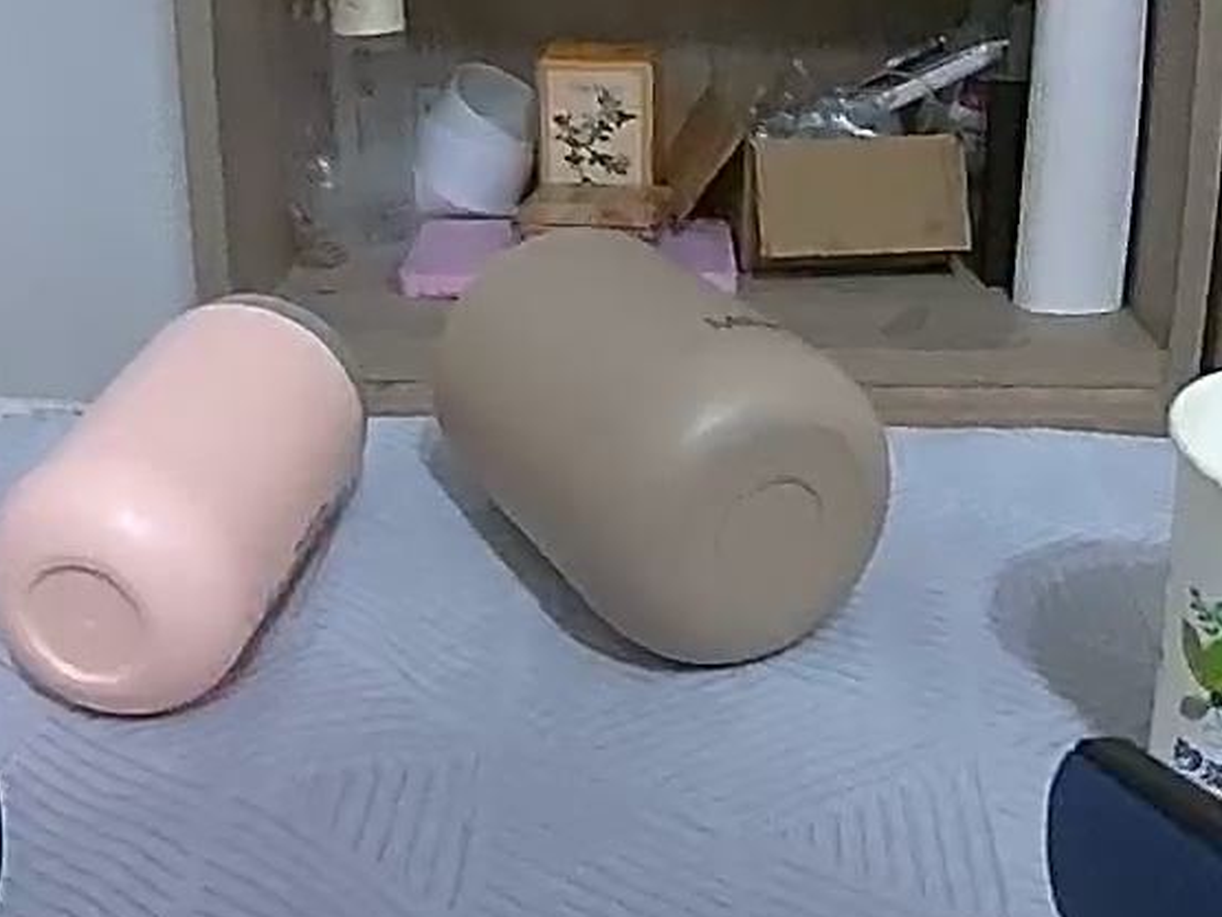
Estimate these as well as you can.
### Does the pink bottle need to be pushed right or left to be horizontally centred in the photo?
right

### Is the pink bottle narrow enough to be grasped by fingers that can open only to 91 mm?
Yes

